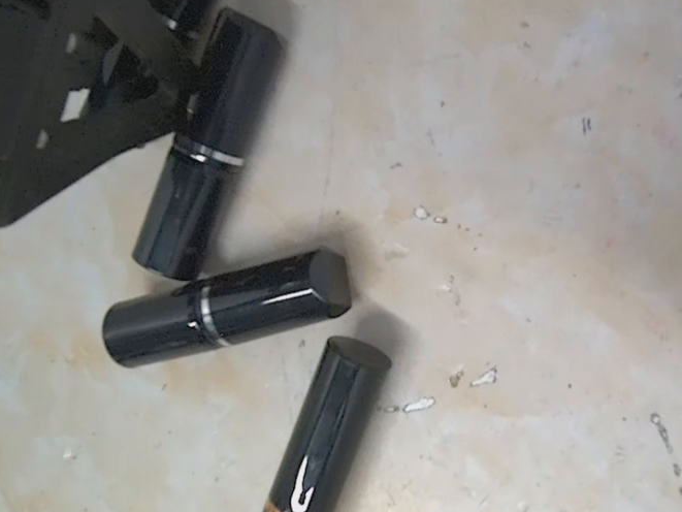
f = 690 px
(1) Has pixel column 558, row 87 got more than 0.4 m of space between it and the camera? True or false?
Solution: false
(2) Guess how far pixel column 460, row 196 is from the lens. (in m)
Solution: About 0.193 m.
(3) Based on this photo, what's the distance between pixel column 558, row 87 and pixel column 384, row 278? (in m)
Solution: 0.071 m or so.
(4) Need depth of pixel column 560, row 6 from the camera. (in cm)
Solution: 17.8 cm or so.
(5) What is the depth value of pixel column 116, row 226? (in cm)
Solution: The depth is 25.0 cm.
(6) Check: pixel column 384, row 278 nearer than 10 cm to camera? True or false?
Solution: false
